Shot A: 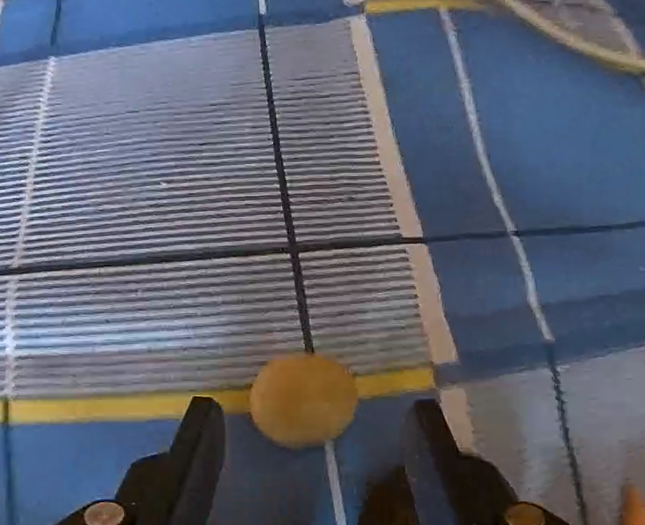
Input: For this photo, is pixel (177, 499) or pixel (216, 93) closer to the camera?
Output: Pixel (177, 499).
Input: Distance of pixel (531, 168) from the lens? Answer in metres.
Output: 0.203 metres.
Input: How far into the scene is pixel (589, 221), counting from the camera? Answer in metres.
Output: 0.196 metres.
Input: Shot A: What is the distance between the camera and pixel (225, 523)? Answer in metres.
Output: 0.136 metres.
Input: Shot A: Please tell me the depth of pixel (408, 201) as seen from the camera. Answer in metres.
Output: 0.191 metres.
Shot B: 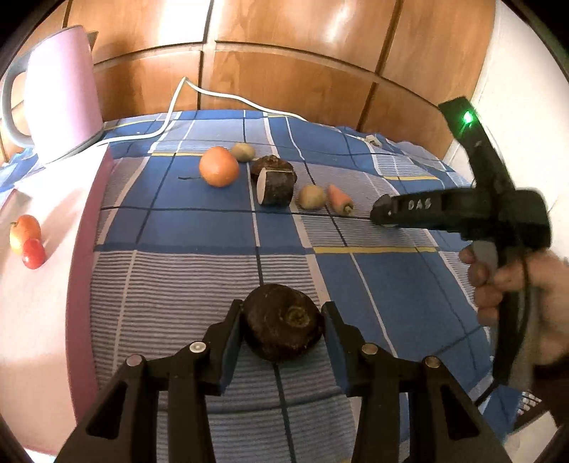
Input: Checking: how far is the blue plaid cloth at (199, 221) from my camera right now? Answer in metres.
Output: 0.173 metres.
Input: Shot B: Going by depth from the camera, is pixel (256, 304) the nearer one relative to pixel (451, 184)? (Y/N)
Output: Y.
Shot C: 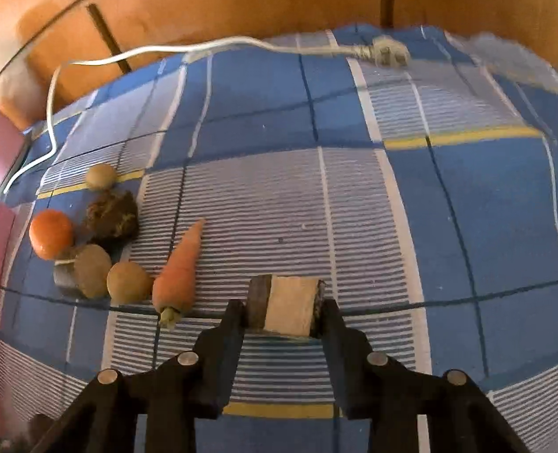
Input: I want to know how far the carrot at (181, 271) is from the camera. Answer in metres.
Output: 0.134 metres.
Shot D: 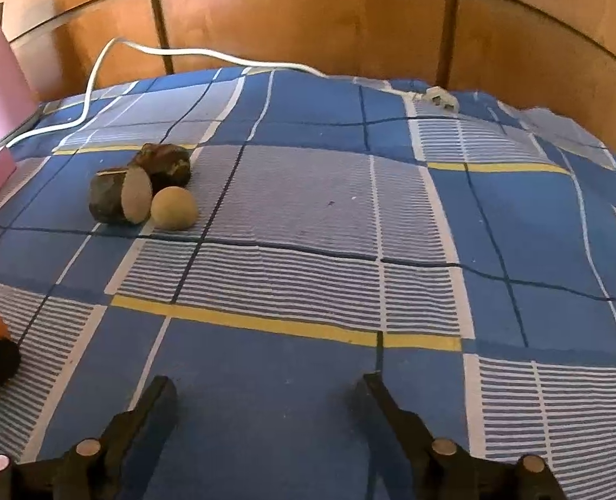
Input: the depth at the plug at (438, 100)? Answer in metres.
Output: 0.301 metres.
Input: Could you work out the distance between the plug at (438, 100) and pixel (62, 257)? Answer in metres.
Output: 0.352 metres.
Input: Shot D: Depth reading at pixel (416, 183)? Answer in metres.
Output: 0.222 metres.
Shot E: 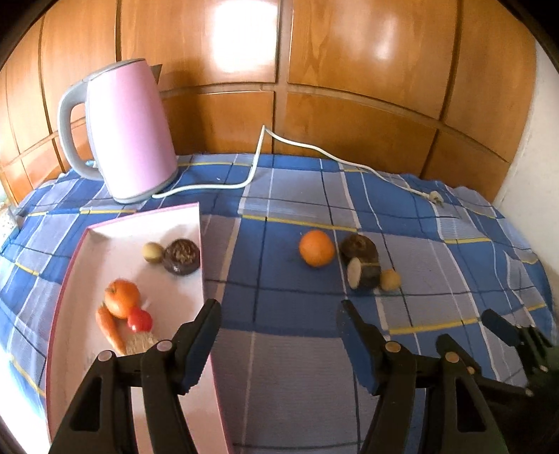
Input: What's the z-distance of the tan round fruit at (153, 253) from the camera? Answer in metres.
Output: 0.216 metres.
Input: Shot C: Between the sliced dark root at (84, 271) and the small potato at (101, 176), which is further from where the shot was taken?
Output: The small potato.
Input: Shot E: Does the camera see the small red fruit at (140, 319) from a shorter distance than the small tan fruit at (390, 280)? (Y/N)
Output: Y.
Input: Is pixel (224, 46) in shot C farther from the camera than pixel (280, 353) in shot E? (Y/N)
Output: Y.
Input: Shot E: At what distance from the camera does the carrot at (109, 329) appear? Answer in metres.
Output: 0.144 metres.
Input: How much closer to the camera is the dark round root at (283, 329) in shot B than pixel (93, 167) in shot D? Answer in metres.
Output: 0.139 metres.
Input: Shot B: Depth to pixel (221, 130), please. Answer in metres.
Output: 0.313 metres.
